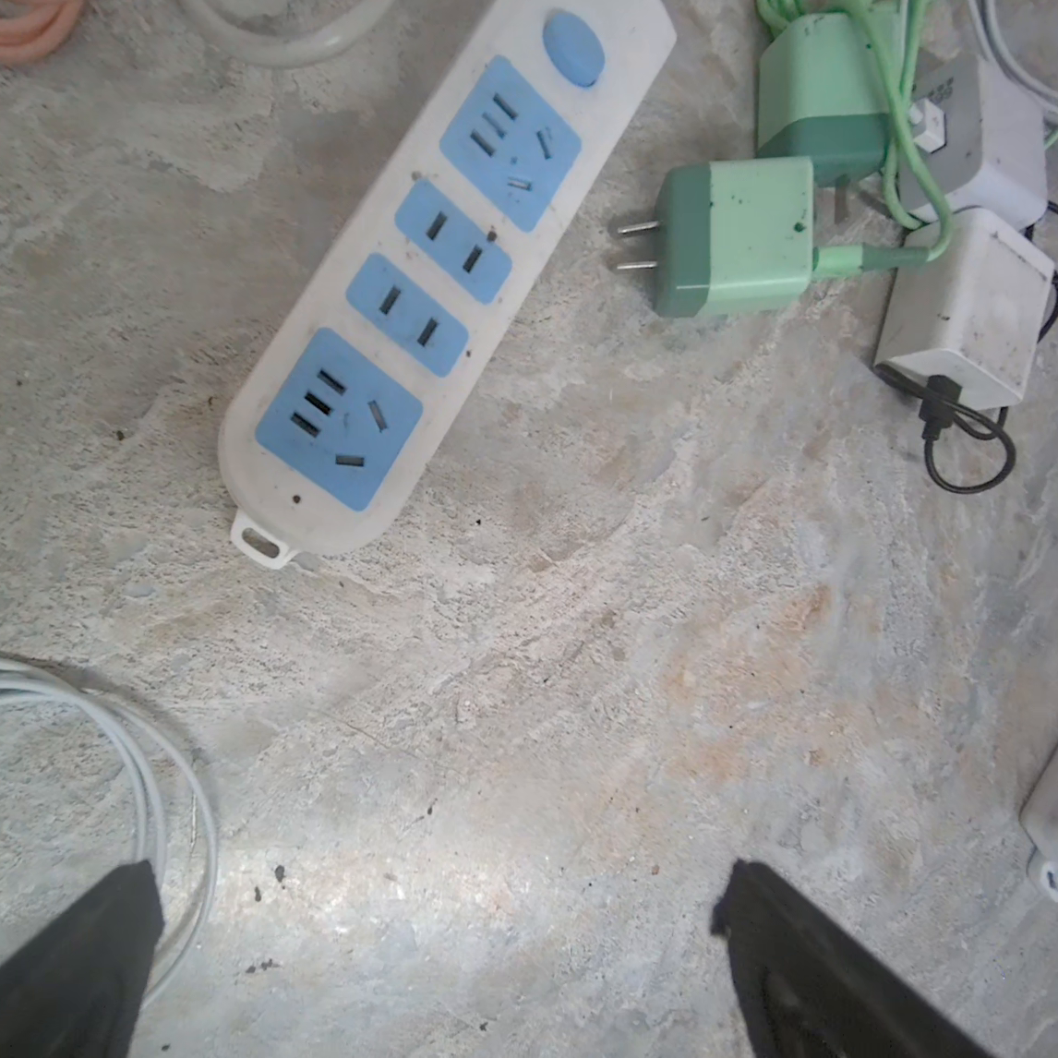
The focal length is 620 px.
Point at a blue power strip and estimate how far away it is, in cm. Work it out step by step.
Position in the image: (428, 267)
Endpoints: (357, 207), (519, 306)
Apparent size = √((519 − 357)² + (306 − 207)²) = 190 px
True size ≈ 5.0 cm
Depth = focal length × true size ÷ apparent size = 620 × 5.0 ÷ 190 = 16.3 cm
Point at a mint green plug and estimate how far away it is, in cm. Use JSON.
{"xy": [736, 237], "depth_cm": 19.8}
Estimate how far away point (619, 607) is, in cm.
22.5
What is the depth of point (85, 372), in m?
0.166
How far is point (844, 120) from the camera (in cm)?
21.8
